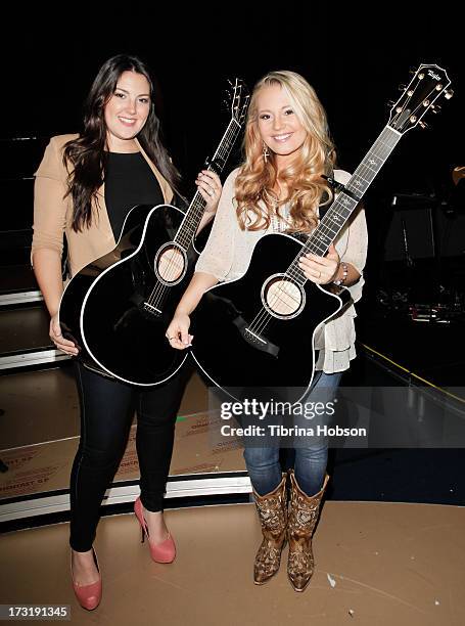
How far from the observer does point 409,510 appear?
241 centimetres

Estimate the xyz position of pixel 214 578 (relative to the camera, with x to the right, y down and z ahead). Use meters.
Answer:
(-0.06, 0.93, 2.09)

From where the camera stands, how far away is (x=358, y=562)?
7.00ft

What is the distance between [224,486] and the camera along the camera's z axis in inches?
99.6

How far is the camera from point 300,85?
164 cm

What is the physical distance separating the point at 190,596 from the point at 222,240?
1.20 meters

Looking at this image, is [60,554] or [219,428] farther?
[219,428]

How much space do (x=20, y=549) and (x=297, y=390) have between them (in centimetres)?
131

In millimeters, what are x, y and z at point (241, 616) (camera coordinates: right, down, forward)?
(30, 978, 1921)

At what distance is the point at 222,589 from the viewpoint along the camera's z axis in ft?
6.67

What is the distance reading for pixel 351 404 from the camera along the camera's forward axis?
11.7ft

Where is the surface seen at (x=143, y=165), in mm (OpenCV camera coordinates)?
(-280, -465, 1873)

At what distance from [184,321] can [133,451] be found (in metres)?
1.13

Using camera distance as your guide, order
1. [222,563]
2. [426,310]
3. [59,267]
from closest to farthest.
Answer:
[59,267] < [222,563] < [426,310]

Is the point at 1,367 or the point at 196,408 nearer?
the point at 196,408

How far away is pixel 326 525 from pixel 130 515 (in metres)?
0.80

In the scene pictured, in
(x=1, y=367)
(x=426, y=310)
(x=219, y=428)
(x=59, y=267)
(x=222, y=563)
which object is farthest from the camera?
(x=426, y=310)

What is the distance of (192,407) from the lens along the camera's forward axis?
3086mm

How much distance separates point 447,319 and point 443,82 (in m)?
3.29

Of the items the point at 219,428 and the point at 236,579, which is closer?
the point at 236,579

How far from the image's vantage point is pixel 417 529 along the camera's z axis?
2.30 m

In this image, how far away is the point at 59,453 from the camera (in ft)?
8.87

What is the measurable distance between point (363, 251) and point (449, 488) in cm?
148
